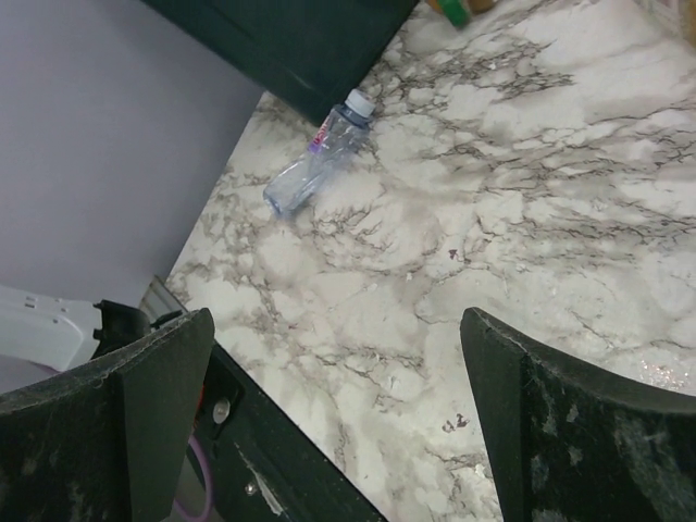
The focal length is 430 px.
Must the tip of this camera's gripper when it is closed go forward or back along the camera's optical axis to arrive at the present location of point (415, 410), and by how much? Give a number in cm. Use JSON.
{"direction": "forward", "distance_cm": 18.6}

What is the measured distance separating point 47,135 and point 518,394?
73.8cm

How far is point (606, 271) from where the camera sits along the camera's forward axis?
11.00 inches

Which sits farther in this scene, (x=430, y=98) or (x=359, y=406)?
(x=430, y=98)

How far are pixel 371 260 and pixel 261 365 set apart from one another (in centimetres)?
17.8

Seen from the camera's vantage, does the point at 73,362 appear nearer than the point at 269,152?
Yes

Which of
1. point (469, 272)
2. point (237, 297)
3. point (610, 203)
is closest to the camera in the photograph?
point (610, 203)

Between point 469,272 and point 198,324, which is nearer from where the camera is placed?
point 198,324

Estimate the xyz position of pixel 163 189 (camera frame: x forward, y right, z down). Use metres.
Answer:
(0.733, -0.324, -0.129)

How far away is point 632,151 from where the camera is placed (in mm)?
296

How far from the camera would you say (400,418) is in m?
0.34

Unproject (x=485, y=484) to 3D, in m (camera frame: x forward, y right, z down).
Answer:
(0.281, 0.089, 0.147)

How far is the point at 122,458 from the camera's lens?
0.302 ft

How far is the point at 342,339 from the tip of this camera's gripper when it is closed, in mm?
270

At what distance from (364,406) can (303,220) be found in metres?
0.25

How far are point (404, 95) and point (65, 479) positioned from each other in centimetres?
48.6

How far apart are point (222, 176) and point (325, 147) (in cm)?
30.6

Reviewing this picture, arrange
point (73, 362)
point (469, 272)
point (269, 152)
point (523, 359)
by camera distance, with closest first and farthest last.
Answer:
point (523, 359)
point (469, 272)
point (73, 362)
point (269, 152)

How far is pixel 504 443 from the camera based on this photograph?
0.11 m

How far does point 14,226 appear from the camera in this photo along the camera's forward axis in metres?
0.62

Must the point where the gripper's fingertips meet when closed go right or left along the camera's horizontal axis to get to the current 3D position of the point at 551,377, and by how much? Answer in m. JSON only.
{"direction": "right", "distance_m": 0.046}

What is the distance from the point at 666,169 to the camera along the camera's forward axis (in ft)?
0.91

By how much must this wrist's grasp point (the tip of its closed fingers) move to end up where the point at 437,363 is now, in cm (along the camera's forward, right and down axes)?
(18.8, 7.4, 5.9)

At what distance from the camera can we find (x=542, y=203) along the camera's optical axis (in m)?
0.33

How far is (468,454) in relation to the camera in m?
0.30

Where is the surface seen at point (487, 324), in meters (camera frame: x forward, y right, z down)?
(0.122, 0.039, 0.017)

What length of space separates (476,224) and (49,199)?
630mm
